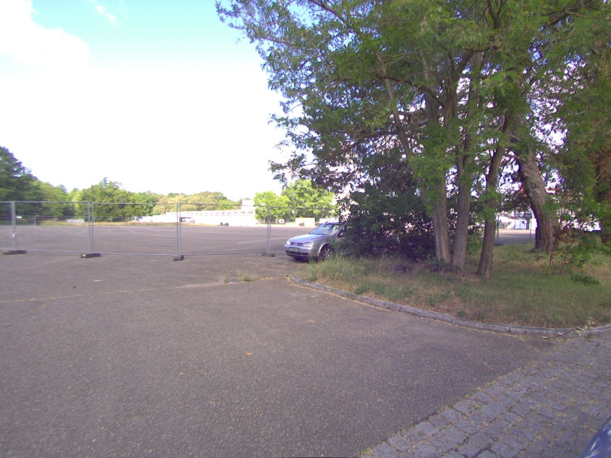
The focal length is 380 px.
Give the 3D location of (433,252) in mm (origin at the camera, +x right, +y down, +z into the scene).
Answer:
(3436, 597, 10030)

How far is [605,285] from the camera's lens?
726 cm

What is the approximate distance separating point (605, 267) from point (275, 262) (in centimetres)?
982

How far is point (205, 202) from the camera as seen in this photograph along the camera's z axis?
14.2 metres

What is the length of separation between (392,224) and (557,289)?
4159mm

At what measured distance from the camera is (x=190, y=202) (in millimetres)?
13915

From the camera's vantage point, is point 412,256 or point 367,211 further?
point 412,256

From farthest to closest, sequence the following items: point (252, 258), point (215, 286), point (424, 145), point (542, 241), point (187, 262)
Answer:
point (542, 241), point (252, 258), point (187, 262), point (215, 286), point (424, 145)

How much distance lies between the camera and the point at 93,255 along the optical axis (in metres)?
14.3

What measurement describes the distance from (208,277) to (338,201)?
3.94m

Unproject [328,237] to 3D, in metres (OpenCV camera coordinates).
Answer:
(0.71, 0.25, 11.67)

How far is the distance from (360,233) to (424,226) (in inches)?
73.7

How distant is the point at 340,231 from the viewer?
12337 mm

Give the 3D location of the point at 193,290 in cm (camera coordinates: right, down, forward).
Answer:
(-237, 125, 815)

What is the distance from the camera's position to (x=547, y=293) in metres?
6.84

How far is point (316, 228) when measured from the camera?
14.7 m

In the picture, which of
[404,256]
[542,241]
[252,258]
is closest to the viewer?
[404,256]

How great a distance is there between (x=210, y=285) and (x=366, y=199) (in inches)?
186

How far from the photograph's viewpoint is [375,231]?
449 inches

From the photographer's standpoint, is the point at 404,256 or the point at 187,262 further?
the point at 187,262

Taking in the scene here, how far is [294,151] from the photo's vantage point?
10964 mm

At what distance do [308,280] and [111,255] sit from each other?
9480 mm
